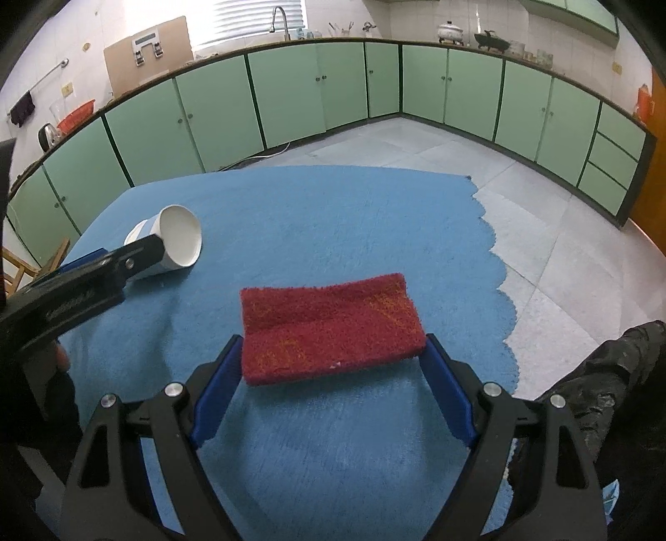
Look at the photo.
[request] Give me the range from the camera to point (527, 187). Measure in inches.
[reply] 43.4 inches
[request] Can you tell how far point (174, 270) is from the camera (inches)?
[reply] 7.1 inches
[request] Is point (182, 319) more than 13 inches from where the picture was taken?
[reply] no
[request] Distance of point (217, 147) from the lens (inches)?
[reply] 49.5 inches
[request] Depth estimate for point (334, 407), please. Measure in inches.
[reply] 4.3 inches
